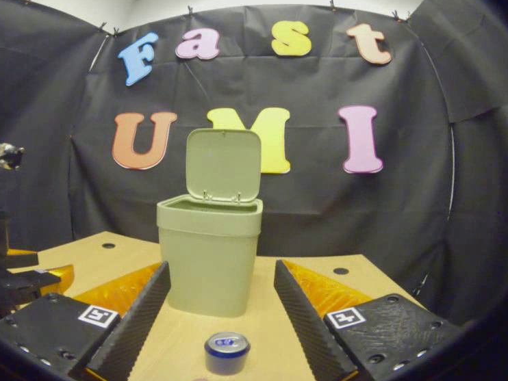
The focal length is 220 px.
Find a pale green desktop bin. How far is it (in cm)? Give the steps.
Location: (210, 217)
Edge pixels: (156, 217), (260, 225)
Apparent span = sqrt((260 - 156)**2 + (225 - 217)**2) = 104 px
Real span ~ 19.3 cm
Depth = focal length * real span / apparent span = 220 * 19.3 / 104 = 40.8 cm
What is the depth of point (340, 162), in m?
0.764
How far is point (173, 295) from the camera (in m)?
0.401
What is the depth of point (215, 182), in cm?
56.3
